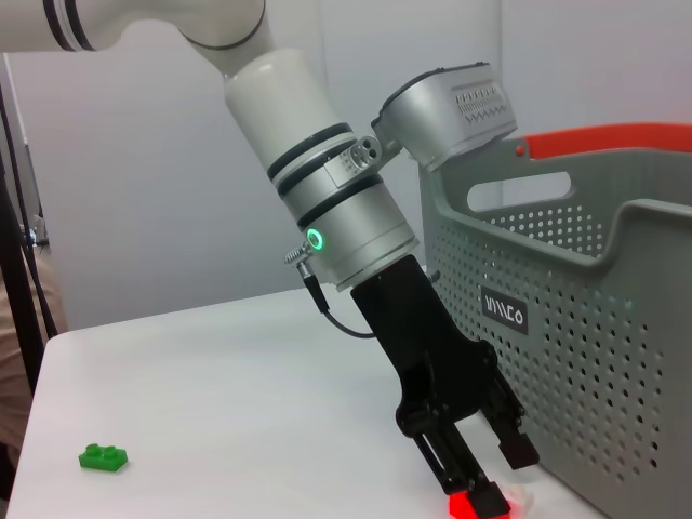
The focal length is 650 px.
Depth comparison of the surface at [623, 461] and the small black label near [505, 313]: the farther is the small black label near [505, 313].
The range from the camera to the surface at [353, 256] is 38.7 centimeters.
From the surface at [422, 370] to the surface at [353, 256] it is 7.8 centimeters.
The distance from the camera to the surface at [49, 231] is 90.0 centimeters.
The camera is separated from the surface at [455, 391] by 37.8 centimeters.
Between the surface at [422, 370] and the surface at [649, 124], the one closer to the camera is the surface at [422, 370].
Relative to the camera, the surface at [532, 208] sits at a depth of 63.6 centimeters.
